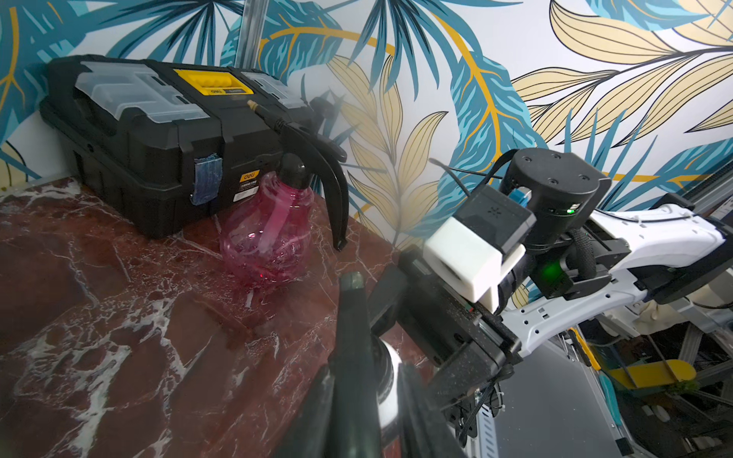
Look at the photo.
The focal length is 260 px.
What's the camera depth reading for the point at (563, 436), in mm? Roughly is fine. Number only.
550
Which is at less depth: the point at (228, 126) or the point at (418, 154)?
point at (228, 126)
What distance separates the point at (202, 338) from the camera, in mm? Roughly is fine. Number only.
354
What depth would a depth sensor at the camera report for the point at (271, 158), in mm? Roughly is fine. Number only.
538
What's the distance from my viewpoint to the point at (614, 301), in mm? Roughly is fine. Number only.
376
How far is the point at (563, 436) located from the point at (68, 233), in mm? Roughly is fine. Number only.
956
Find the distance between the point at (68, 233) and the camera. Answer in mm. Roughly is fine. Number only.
359
